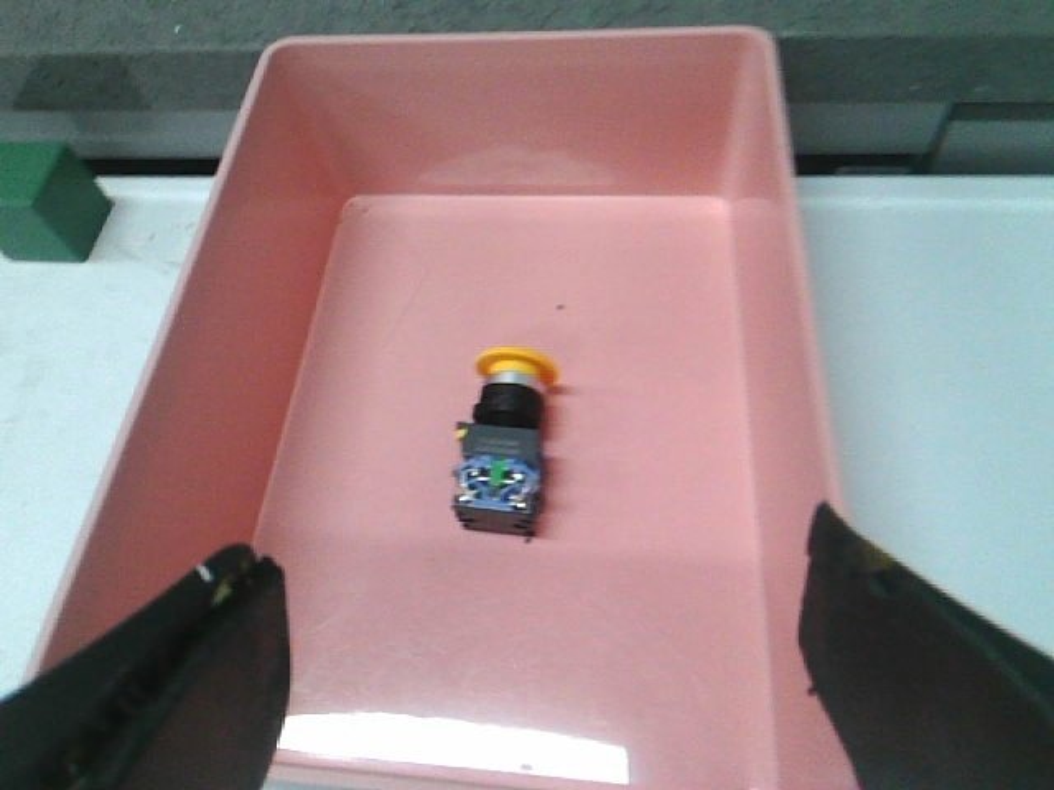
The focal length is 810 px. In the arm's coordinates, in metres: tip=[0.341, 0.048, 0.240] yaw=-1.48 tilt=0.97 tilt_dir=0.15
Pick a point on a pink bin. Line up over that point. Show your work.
Pink bin: pixel (750, 496)
Spot straight below the gripper: below the image
Offset right in the image ≈ 0.073 m
Offset up in the image ≈ 0.118 m
Image right, in the arm's axes = (cos(yaw), sin(yaw)) = (cos(-1.48), sin(-1.48)) = (0.091, -0.996)
Image up, in the arm's axes = (-sin(yaw), cos(yaw)) = (0.996, 0.091)
Move = offset right · image right + offset up · image up = 0.073 · (0.091, -0.996) + 0.118 · (0.996, 0.091) = (0.124, -0.062) m
New position = tip + move = (0.341, 0.048) + (0.124, -0.062) = (0.465, -0.014) m
Length of the move = √(0.124² + (-0.062)²) = 0.139 m
Lined up before moving (within 0.02 m)? 0.139 ≥ 0.02, so no
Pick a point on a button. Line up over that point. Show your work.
Button: pixel (506, 446)
Spot straight below the gripper: below the image
Offset right in the image ≈ -0.029 m
Offset up in the image ≈ 0.129 m
Image right, in the arm's axes = (cos(yaw), sin(yaw)) = (cos(-1.48), sin(-1.48)) = (0.091, -0.996)
Image up, in the arm's axes = (-sin(yaw), cos(yaw)) = (0.996, 0.091)
Move = offset right · image right + offset up · image up = -0.029 · (0.091, -0.996) + 0.129 · (0.996, 0.091) = (0.126, 0.041) m
New position = tip + move = (0.341, 0.048) + (0.126, 0.041) = (0.467, 0.089) m
Length of the move = √(0.126² + 0.041²) = 0.133 m
Lined up before moving (within 0.02 m)? 0.133 ≥ 0.02, so no
